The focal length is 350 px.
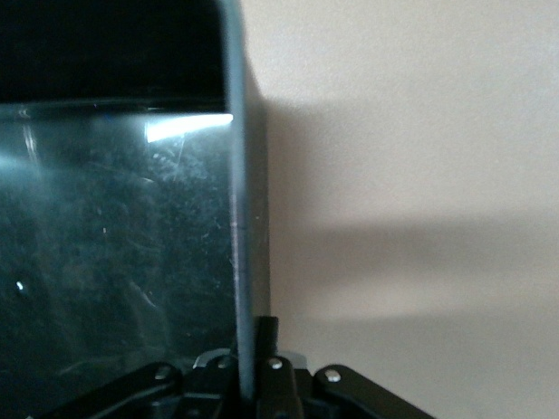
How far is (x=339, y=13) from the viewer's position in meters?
0.179

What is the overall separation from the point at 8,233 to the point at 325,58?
0.676 ft

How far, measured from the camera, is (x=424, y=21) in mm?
174

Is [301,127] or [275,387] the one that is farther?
[301,127]

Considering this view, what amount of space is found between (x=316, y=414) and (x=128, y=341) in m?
0.145

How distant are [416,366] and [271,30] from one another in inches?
7.81

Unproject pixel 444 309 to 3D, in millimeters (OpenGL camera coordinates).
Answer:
(89, -54, -186)

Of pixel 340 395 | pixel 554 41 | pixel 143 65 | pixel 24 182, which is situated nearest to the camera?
pixel 340 395

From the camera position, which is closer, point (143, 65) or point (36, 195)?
point (143, 65)

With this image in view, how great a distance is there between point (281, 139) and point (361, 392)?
5.03 inches

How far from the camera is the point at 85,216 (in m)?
0.201

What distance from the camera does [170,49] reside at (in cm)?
12.4

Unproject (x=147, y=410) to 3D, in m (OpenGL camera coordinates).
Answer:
(-0.038, -0.058, -0.101)

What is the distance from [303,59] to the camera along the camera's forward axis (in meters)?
0.183

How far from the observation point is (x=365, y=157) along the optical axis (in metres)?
0.184

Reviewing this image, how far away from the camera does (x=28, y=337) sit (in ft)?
0.697

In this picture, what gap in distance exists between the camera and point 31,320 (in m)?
0.211

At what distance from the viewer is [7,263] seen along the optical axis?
8.18 inches

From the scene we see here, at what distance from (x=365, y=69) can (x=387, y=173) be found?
0.180 feet

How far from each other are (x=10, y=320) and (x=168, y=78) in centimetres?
17.8

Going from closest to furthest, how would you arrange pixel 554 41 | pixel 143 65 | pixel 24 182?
pixel 143 65 → pixel 554 41 → pixel 24 182

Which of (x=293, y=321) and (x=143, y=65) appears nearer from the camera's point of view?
(x=143, y=65)

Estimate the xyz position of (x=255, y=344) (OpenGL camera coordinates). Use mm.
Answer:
(-9, -51, -132)
